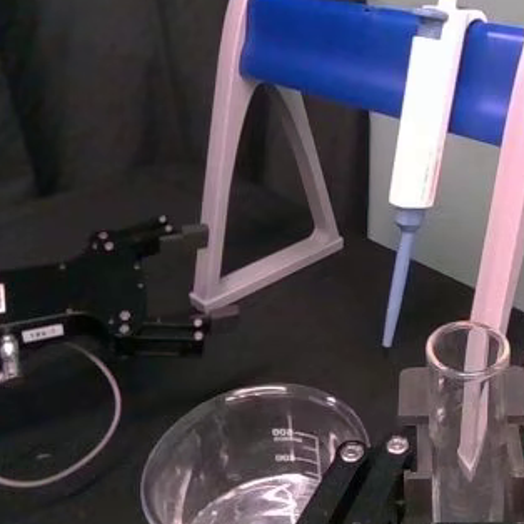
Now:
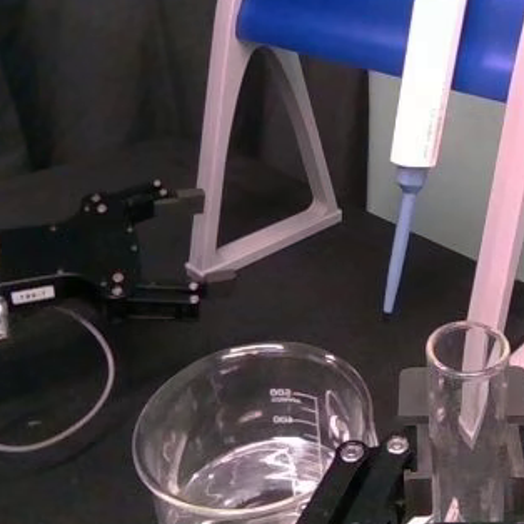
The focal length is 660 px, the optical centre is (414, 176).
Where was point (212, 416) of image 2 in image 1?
[216, 453]
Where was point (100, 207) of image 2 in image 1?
[108, 245]
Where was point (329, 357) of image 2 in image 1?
[330, 400]
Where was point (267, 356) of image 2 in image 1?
[270, 397]
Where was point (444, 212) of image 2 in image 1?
[443, 235]
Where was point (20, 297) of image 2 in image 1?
[31, 336]
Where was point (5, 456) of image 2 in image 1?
[15, 491]
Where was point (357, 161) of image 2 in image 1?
[358, 185]
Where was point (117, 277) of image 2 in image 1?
[124, 316]
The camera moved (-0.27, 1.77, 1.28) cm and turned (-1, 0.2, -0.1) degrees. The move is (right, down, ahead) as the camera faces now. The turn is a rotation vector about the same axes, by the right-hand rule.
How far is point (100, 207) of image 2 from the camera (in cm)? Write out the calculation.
Same point in image 1: (108, 245)
Lens distortion: small
Corrected for the turn = (108, 245) rotated by (1, -0.2, 0.1) degrees = (106, 233)
Shift in y = 233 - 207 = 26 px
Pixels from centre = 233 - 176 = 57 px
Depth = (focal length * move down - pixels from centre * move ahead) / shift = (660 * 1.77 - 57 * 1.28) / 26 = (1168.2 - 72.96) / 26 = 1095.24 / 26 = 42.1 cm
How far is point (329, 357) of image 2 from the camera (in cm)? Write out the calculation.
Same point in image 1: (330, 400)
Lens distortion: small
Corrected for the turn = (330, 400) rotated by (1, -0.2, 0.1) degrees = (328, 387)
Shift in y = 387 - 357 = 30 px
Pixels from centre = 387 - 176 = 211 px
Depth = (focal length * move down - pixels from centre * move ahead) / shift = (660 * 1.77 - 211 * 1.28) / 30 = (1168.2 - 270.08) / 30 = 898.12 / 30 = 29.9 cm
